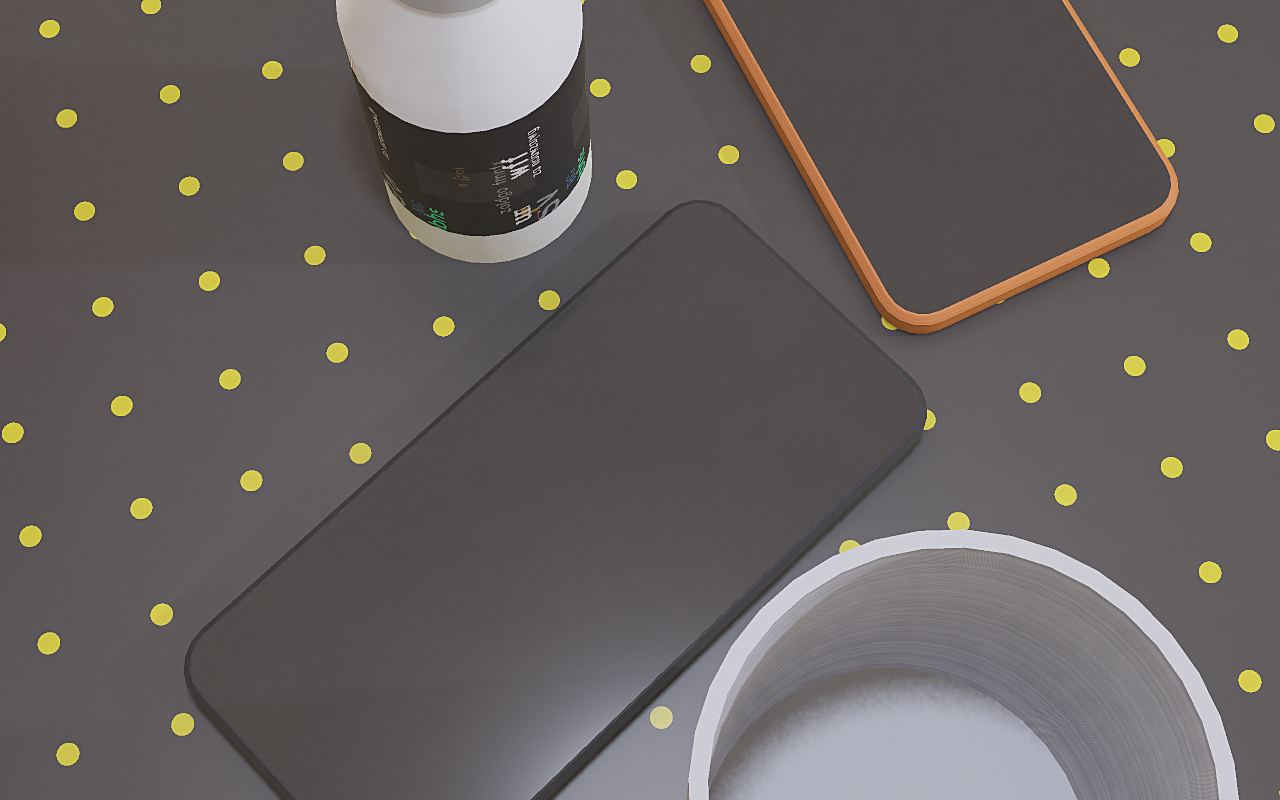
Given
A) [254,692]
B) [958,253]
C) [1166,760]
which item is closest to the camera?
[1166,760]

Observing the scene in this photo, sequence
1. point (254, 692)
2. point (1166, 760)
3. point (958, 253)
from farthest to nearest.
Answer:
point (958, 253) > point (254, 692) > point (1166, 760)

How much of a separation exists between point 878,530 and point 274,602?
12.7cm

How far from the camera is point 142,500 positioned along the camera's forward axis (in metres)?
0.434

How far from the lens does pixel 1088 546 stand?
1.410 feet

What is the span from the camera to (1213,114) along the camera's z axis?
46.2 centimetres

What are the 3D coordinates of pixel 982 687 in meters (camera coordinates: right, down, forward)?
(0.069, 0.058, 0.412)

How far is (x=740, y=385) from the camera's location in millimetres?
433

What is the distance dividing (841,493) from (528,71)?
0.112m

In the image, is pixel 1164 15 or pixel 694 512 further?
pixel 1164 15

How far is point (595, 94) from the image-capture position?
46.5cm

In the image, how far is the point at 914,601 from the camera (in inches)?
14.23

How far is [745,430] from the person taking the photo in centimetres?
43.0

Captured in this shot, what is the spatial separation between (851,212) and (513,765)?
5.51 inches

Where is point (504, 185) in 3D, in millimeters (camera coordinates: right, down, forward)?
(-28, -44, 416)

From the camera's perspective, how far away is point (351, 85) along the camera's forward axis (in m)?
0.466

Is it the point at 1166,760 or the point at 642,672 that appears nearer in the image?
the point at 1166,760

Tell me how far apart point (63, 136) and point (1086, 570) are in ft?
0.850

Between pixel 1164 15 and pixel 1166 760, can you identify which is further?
pixel 1164 15

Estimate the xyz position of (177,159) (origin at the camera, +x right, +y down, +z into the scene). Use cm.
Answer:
(-10.4, -5.4, 46.0)

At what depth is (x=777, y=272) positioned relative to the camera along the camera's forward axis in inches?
17.39

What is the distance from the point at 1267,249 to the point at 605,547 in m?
0.162

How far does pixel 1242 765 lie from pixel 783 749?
3.68 inches
